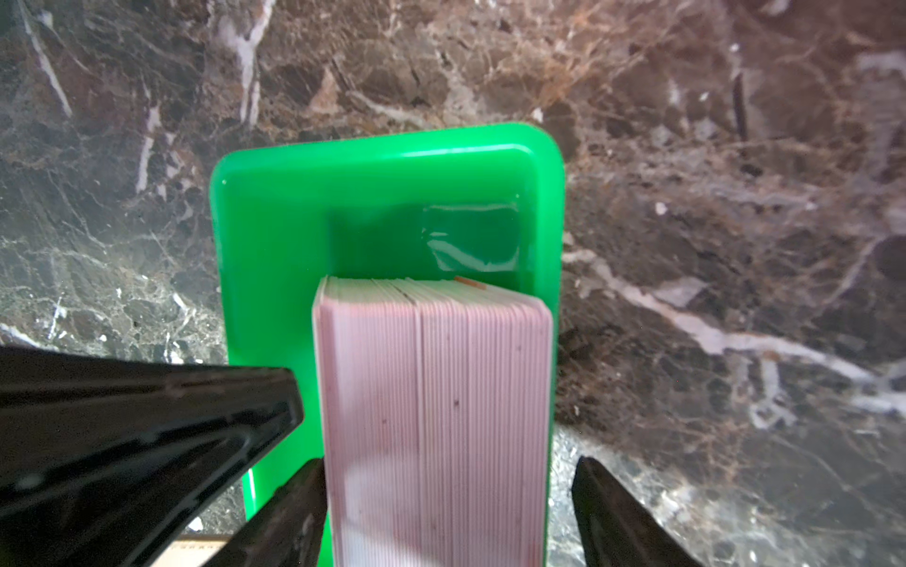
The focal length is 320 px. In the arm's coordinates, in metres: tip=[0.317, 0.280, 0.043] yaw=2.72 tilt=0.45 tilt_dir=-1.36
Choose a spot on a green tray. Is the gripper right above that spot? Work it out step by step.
Green tray: pixel (445, 203)
Where the gripper would land: (450, 473)
Offset right in the image ≈ -0.009 m
Offset up in the image ≈ 0.077 m
Image right, in the arm's axes = (cos(yaw), sin(yaw)) = (cos(2.72), sin(2.72)) = (-0.912, 0.409)
Image up, in the arm's axes = (-sin(yaw), cos(yaw)) = (-0.409, -0.912)
Move = offset right · image right + offset up · image up = -0.009 · (-0.912, 0.409) + 0.077 · (-0.409, -0.912) = (-0.023, -0.074) m
Goal = tip + move = (0.317, 0.280) + (-0.023, -0.074) = (0.294, 0.206) m
Length of the move = √((-0.023)² + (-0.074)²) = 0.077 m
Lined up (within 0.02 m)? 0.077 ≥ 0.02, so no
